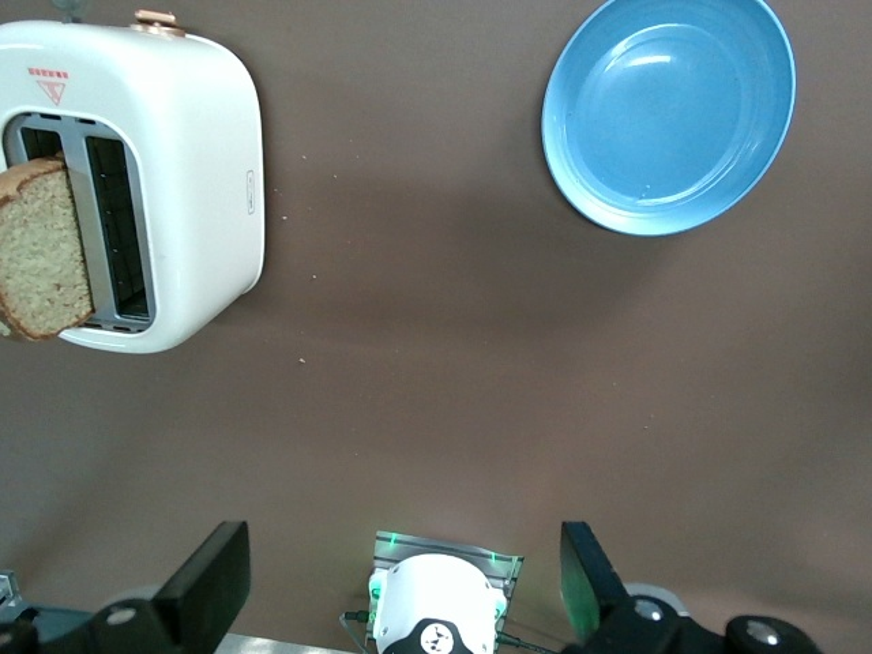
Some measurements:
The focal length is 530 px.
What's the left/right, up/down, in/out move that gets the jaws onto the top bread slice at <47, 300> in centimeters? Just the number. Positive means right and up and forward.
[-25.1, 6.7, 18.9]
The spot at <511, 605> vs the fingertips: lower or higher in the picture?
lower
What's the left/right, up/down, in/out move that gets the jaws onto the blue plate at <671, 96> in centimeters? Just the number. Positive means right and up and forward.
[20.3, 23.6, 29.8]
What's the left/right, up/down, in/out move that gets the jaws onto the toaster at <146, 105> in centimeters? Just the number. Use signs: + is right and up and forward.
[-17.2, 18.8, 17.7]
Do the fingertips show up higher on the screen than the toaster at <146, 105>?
no
